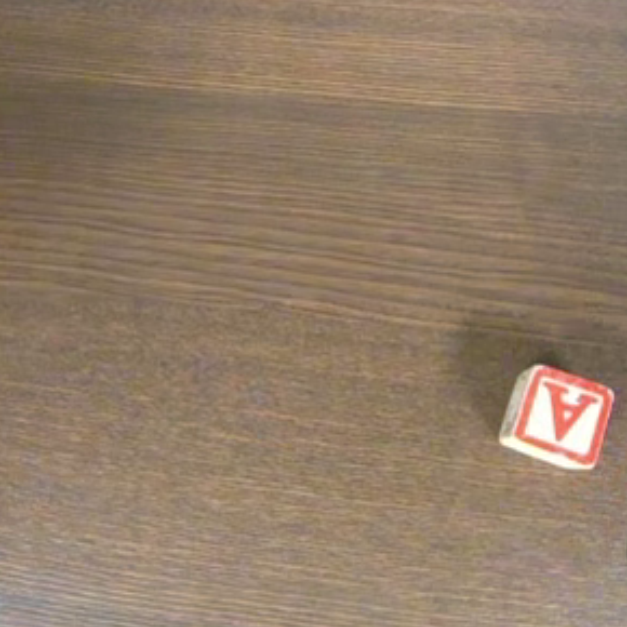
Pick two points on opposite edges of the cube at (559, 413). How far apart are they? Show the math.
Physical size ~ 3.4 cm
Edges: (543, 462), (572, 374)
Size in pixels = sqrt((572 - 543)**2 + (462 - 374)**2) = 93 px
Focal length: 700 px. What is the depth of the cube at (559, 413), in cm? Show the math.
Depth = focal length * physical size / size in pixels = 700 * 3.4 / 93 = 25.6 cm
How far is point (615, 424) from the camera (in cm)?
28.3
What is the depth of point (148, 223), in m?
0.33
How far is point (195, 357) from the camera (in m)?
0.31
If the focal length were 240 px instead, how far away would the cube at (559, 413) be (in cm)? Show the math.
Depth = focal length * physical size / size in pixels = 240 * 3.4 / 93 = 8.8 cm
